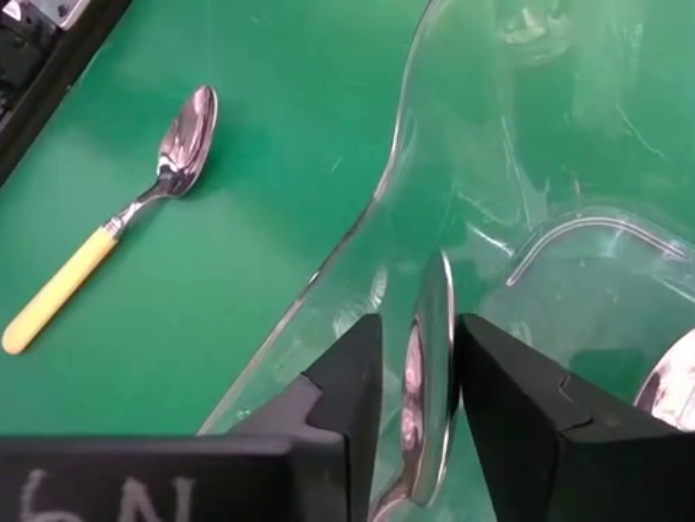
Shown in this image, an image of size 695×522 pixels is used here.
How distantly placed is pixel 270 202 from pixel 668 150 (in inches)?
6.45

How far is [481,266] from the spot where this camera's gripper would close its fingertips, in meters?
0.071

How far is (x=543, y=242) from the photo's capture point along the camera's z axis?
0.529ft

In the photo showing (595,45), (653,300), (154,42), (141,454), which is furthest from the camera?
(154,42)

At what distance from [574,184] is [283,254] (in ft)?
0.406

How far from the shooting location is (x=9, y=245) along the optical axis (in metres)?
0.324

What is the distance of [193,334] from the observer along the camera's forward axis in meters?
0.228

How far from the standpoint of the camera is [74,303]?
27.6cm

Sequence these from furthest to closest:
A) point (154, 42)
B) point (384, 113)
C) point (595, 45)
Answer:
point (154, 42)
point (384, 113)
point (595, 45)

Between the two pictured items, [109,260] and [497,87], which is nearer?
[497,87]

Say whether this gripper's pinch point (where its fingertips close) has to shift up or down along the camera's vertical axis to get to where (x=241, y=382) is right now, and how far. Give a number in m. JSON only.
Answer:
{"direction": "down", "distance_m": 0.034}

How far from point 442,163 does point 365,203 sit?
3.6cm

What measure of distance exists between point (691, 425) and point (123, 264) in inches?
10.24

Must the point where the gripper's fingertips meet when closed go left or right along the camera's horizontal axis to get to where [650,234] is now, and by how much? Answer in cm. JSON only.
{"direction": "right", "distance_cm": 8.0}

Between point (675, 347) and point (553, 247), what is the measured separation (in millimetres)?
53

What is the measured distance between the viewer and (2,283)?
31.5 centimetres

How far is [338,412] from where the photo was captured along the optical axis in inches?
2.50

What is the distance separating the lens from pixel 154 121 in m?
0.286

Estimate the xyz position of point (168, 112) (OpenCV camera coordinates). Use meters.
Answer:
(-0.103, -0.086, 0.281)

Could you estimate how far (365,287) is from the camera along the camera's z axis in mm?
191

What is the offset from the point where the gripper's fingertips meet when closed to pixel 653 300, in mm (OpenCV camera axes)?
(77, -5, 32)

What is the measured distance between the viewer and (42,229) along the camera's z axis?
310 millimetres

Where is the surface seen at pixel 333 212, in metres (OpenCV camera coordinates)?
(-0.006, -0.021, 0.208)

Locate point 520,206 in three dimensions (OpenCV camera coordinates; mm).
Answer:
(64, -20, 169)

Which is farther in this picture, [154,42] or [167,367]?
[154,42]

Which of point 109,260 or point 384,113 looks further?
point 109,260

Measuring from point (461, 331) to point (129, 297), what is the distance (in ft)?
0.679
